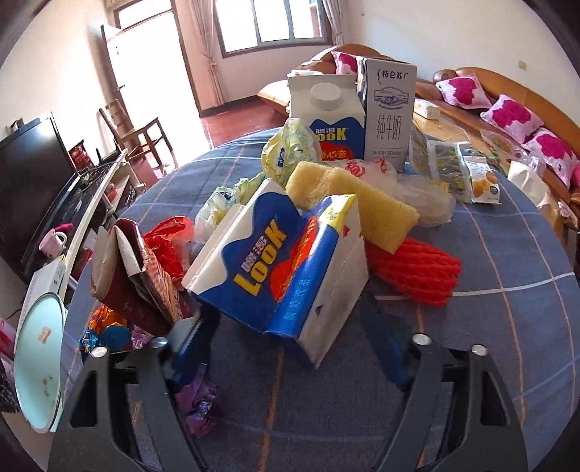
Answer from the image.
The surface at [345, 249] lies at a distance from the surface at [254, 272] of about 4 cm.
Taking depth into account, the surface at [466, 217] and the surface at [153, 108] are 362 cm apart.
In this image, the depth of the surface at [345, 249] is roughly 10 cm.
